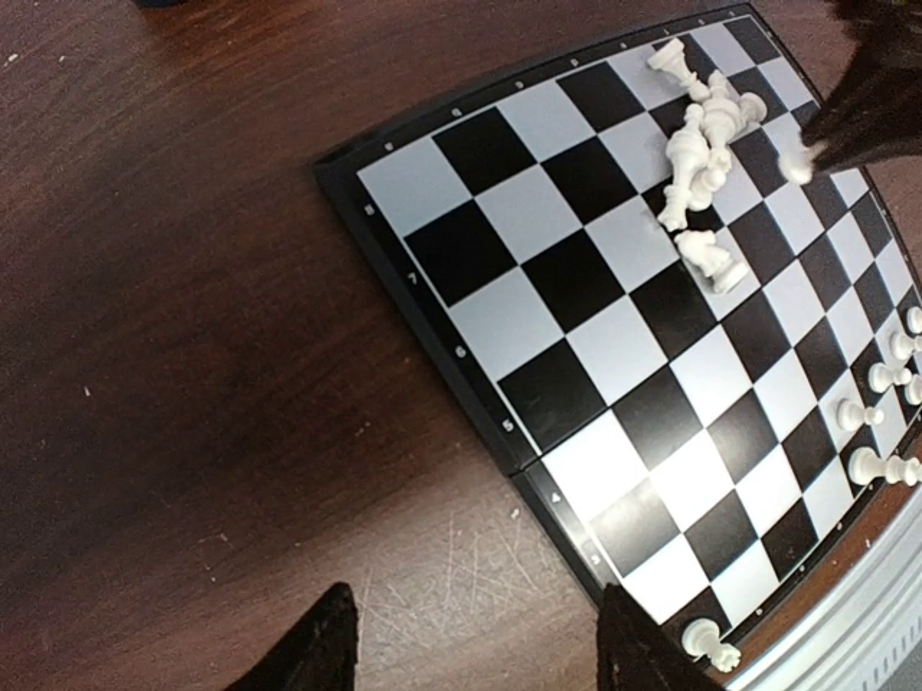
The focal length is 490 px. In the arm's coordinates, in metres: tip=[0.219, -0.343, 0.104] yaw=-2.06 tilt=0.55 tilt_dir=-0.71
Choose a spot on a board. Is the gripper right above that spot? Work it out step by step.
Board: at (654, 411)
Going straight down, the gripper lands at: (446, 518)
Offset right in the image ≈ 0.080 m
Offset up in the image ≈ 0.043 m
Image right, in the arm's axes = (cos(yaw), sin(yaw)) = (cos(-2.06), sin(-2.06)) = (-0.470, -0.883)
Image up, in the arm's axes = (-sin(yaw), cos(yaw)) = (0.883, -0.470)
Move = offset right × image right + offset up × image up = 0.080 × (-0.470, -0.883) + 0.043 × (0.883, -0.470) = (0.000, -0.091) m
New position = tip + move = (0.219, -0.343) + (0.000, -0.091) = (0.219, -0.434) m
Length of the move = √(0.000² + (-0.091)²) = 0.091 m
Lined up (within 0.02 m)? 0.091 ≥ 0.02, so no
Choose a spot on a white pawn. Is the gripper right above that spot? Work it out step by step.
White pawn: at (853, 416)
Going straight down, the gripper lands at: (446, 518)
Offset right in the image ≈ 0.195 m
Offset up in the image ≈ 0.037 m
Image right, in the arm's axes = (cos(yaw), sin(yaw)) = (cos(-2.06), sin(-2.06)) = (-0.470, -0.883)
Image up, in the arm's axes = (-sin(yaw), cos(yaw)) = (0.883, -0.470)
Move = offset right × image right + offset up × image up = 0.195 × (-0.470, -0.883) + 0.037 × (0.883, -0.470) = (-0.059, -0.190) m
New position = tip + move = (0.219, -0.343) + (-0.059, -0.190) = (0.160, -0.533) m
Length of the move = √((-0.059)² + (-0.190)²) = 0.199 m
Lined up (within 0.02 m)? 0.199 ≥ 0.02, so no
